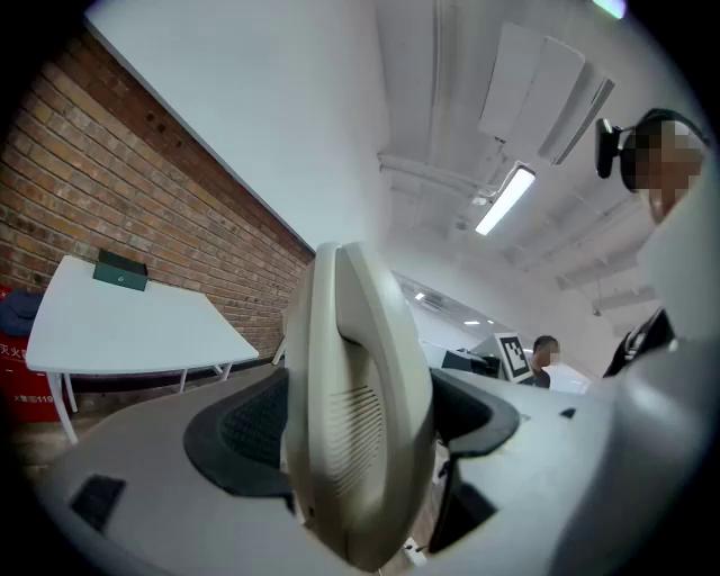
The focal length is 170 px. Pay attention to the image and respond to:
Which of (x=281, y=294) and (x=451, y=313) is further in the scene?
(x=451, y=313)

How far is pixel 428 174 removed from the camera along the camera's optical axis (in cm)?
164.0

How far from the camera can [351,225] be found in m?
1.98

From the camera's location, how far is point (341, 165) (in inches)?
50.11

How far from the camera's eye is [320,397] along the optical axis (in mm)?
79

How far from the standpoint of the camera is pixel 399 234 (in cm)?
351.8

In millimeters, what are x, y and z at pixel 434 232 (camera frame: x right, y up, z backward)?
(1523, 1154, -3205)

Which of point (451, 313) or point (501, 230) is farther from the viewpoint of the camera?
point (451, 313)

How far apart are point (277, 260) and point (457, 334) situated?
15.114 feet

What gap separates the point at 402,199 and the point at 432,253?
1.28 metres

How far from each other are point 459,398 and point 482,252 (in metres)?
3.97

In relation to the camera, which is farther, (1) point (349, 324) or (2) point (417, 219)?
(2) point (417, 219)

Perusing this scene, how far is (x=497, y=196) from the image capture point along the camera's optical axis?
4.635ft

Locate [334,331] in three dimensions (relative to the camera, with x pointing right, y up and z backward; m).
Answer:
(-0.014, -0.024, -0.093)

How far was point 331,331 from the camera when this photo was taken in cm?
9.2

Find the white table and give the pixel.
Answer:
(124, 327)

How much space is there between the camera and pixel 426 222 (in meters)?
3.01

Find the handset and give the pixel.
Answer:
(360, 416)

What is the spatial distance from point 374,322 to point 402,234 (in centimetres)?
373.4
